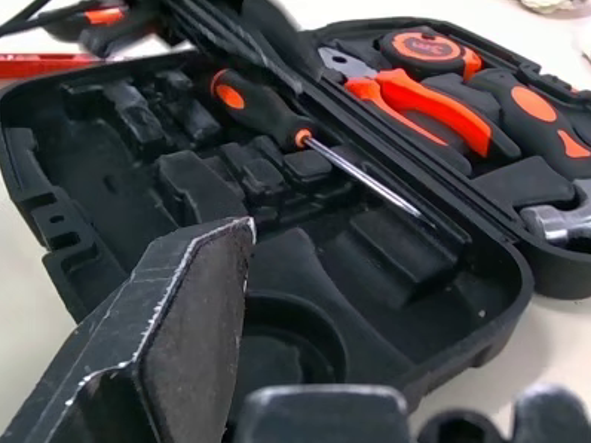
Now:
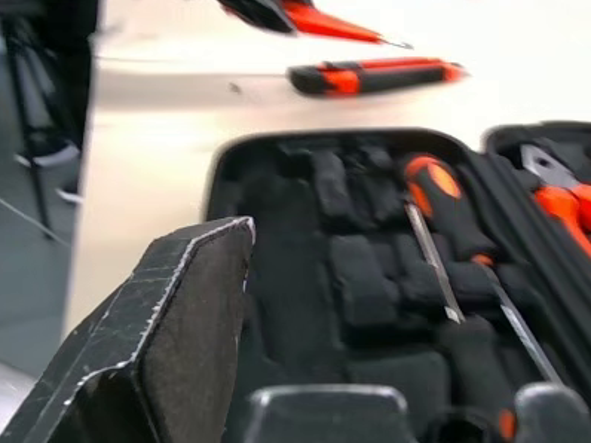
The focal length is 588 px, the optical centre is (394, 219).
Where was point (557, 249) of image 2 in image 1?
[376, 124]
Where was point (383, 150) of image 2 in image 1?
[180, 73]
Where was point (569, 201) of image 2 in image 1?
[373, 86]
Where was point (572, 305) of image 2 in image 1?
[403, 164]
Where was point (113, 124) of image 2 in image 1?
out of view
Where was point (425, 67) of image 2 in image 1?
out of view
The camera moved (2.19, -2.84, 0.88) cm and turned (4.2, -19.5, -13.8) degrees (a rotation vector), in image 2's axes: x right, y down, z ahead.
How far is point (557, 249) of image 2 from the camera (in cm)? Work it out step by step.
Same point in image 1: (376, 124)
Lens distortion: small
With the camera's turn undone = (376, 124) rotated by (-4.2, 19.5, 13.8) degrees = (599, 187)
Parallax in y = 187 − 249 = -62 px
Pixels from centre = 187 − 219 = -32 px
Depth = (focal length × move down − pixels from centre × move ahead) / parallax = (588 × (-2.84) − (-32) × 0.88) / (-62) = (-1669.92 − (-28.16)) / (-62) = -1641.76 / (-62) = 26.5 cm
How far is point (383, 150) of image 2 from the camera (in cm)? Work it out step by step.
Same point in image 1: (180, 73)
Lens distortion: small
With the camera's turn undone = (180, 73) rotated by (-4.2, 19.5, 13.8) degrees = (421, 104)
Parallax in y = 104 − 150 = -46 px
Pixels from centre = 104 − 219 = -115 px
Depth = (focal length × move down − pixels from centre × move ahead) / parallax = (588 × (-2.84) − (-115) × 0.88) / (-46) = (-1669.92 − (-101.2)) / (-46) = -1568.72 / (-46) = 34.1 cm
